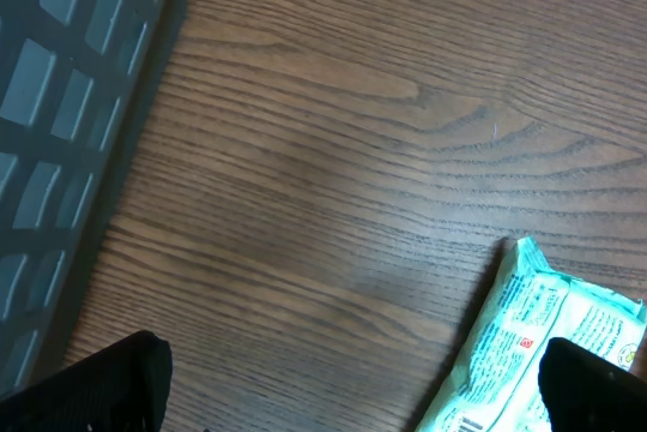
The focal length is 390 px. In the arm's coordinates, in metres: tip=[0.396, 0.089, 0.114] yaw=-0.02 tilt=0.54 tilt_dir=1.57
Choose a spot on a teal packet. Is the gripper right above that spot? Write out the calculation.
Teal packet: at (545, 305)
Where the gripper would land: (352, 297)
Offset right in the image ≈ 0.092 m
Offset up in the image ≈ 0.000 m
Image right, in the arm's axes = (cos(yaw), sin(yaw)) = (cos(-0.02), sin(-0.02)) = (1.000, -0.020)
Image up, in the arm's axes = (-sin(yaw), cos(yaw)) = (0.020, 1.000)
Move = offset right × image right + offset up × image up = 0.092 × (1.000, -0.020) + 0.000 × (0.020, 1.000) = (0.092, -0.002) m
Goal = tip + move = (0.396, 0.089) + (0.092, -0.002) = (0.488, 0.087) m
Length of the move = √(0.092² + (-0.002)²) = 0.092 m
Lined up (within 0.02 m)? 0.092 ≥ 0.02, so no
